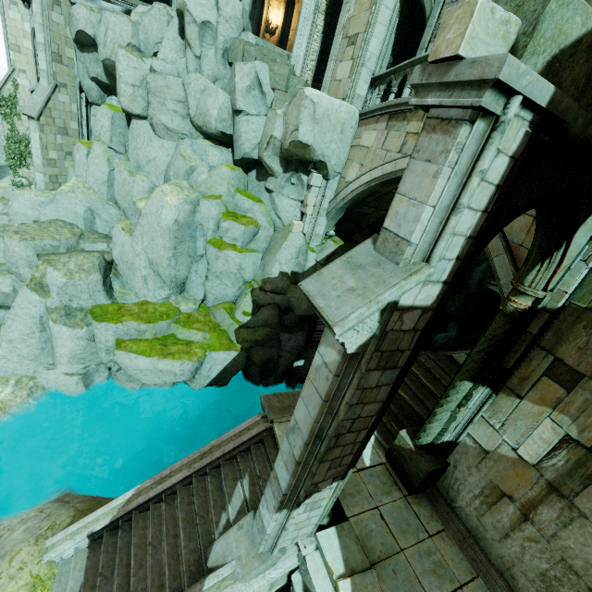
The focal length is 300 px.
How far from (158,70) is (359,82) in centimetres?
888

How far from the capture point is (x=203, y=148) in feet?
45.8

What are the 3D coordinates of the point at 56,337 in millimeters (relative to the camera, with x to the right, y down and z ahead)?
(-9233, 1589, 11430)

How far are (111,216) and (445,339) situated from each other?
68.7 feet

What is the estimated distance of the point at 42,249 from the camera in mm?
13219

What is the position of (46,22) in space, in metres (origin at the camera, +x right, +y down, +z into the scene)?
(-11.57, -12.69, 13.74)

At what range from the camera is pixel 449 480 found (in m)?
6.66

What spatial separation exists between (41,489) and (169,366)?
5215mm

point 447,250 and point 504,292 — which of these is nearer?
point 447,250

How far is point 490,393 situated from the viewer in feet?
19.3

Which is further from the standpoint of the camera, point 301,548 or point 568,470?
point 301,548

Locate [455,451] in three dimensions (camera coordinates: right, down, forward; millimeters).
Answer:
(3533, 3451, 6555)

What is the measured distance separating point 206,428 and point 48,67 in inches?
748

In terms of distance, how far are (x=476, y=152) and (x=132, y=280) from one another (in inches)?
557

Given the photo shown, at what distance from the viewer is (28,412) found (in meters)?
11.4

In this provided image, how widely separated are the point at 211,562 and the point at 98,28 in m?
20.6

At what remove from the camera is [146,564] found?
20.9ft

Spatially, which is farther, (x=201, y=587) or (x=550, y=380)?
(x=201, y=587)

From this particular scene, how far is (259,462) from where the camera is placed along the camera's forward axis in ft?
23.3

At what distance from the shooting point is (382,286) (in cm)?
293

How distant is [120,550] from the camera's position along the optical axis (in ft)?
21.7

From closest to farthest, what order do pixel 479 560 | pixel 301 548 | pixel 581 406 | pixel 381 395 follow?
pixel 381 395
pixel 581 406
pixel 301 548
pixel 479 560

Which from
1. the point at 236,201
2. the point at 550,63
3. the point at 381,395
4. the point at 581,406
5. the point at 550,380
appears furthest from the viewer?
the point at 236,201
